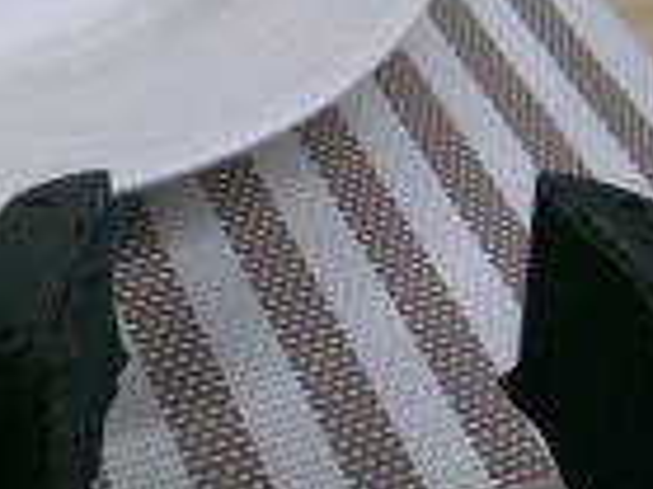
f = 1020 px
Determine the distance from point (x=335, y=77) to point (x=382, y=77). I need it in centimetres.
5.6 centimetres
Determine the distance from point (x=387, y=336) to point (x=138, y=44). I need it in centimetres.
6.5 centimetres
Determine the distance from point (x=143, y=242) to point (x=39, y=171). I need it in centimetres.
4.0 centimetres
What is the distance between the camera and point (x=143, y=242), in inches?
6.7 inches
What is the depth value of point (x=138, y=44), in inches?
6.8 inches
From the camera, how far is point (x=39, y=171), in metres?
0.131 metres
